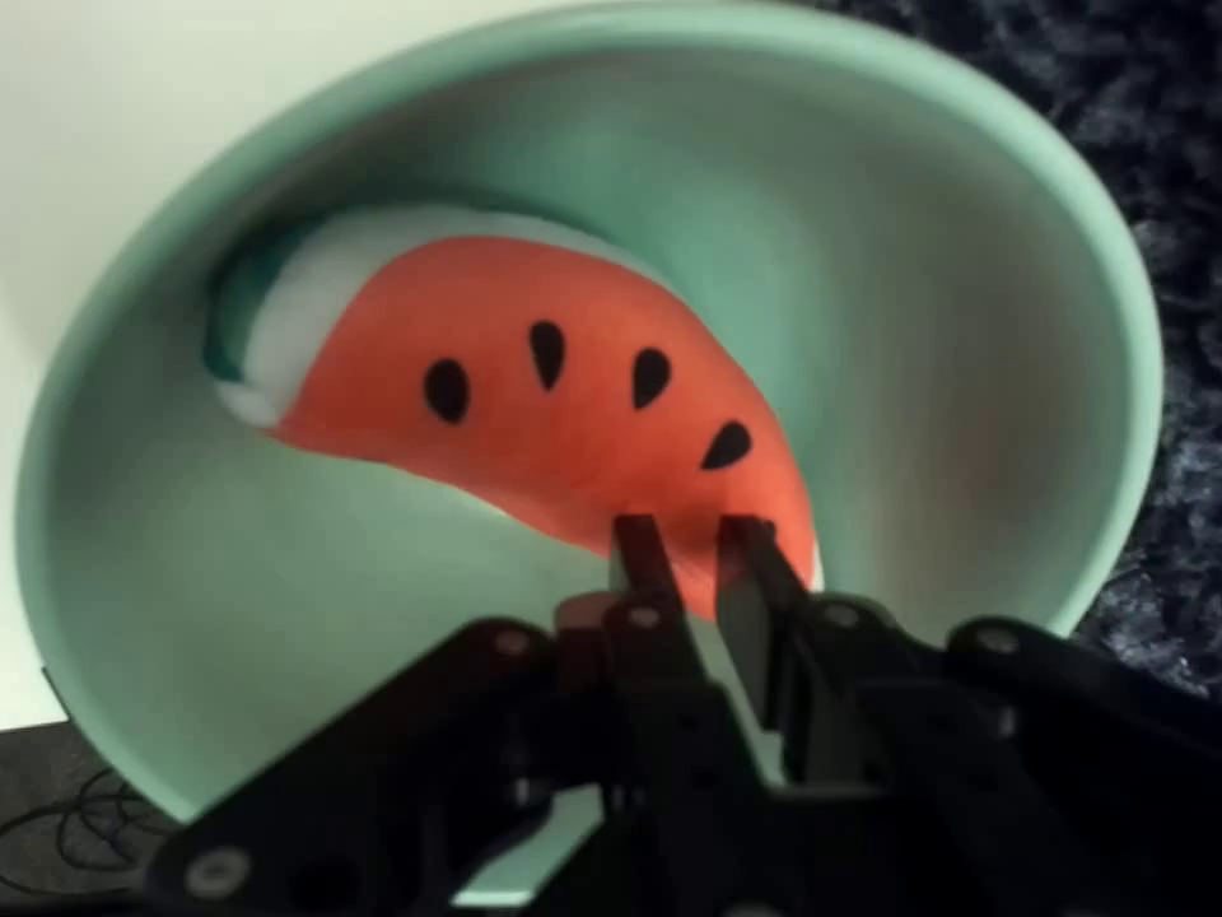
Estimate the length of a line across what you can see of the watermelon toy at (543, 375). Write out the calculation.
Actual span ~ 4.6 cm
Edge pixels: (491, 502), (599, 241)
Apparent span = sqrt((599 - 491)**2 + (502 - 241)**2) = 282 px
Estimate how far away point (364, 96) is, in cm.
9.7
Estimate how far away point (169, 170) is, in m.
0.18
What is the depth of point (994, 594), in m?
0.17
